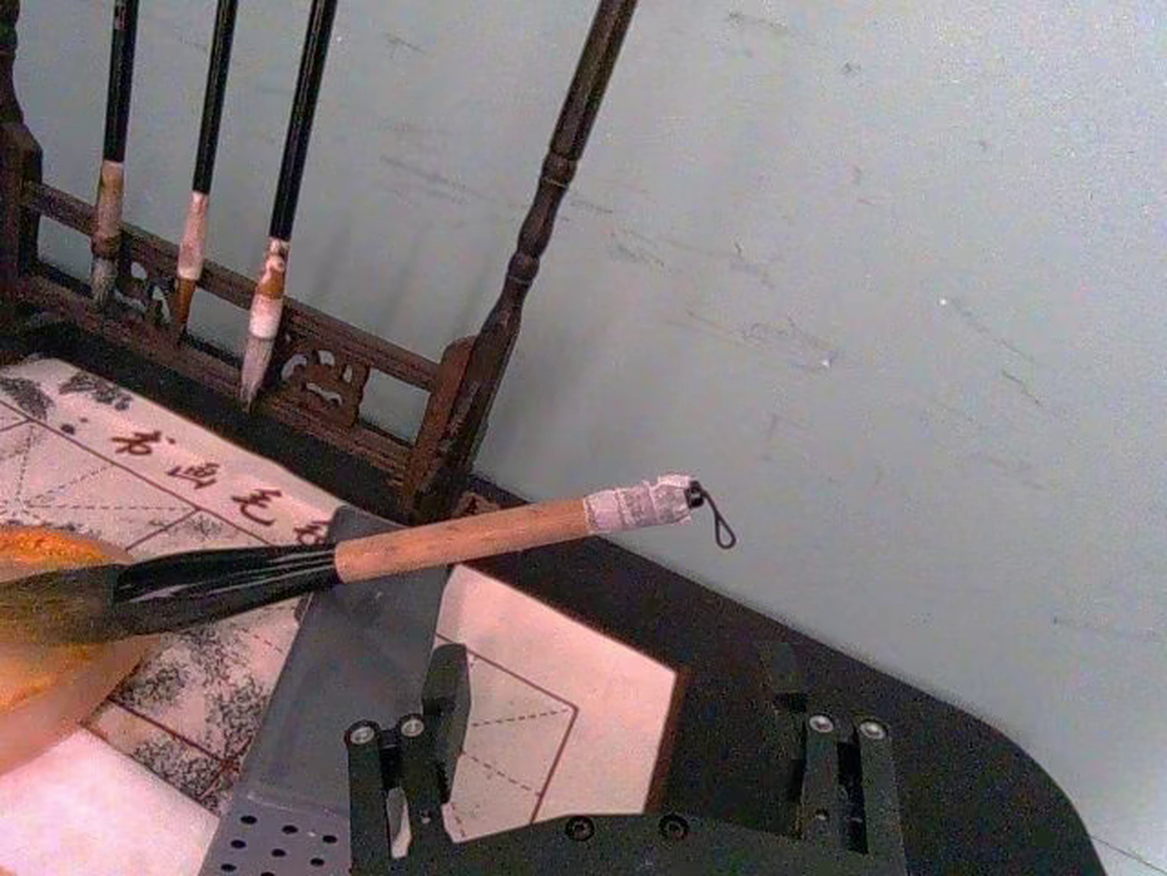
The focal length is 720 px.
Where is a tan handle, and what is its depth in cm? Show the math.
Pixel: (659, 502)
Endpoints: (336, 561), (688, 496)
Span in pixels = sqrt((688 - 336)**2 + (561 - 496)**2) = 358 px
True span ~ 11.1 cm
Depth = focal length * true span / span in pixels = 720 * 11.1 / 358 = 22.3 cm
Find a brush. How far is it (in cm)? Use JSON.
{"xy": [268, 291], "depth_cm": 30.3}
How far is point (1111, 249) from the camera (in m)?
0.329
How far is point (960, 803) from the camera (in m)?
0.353
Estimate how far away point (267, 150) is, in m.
0.429
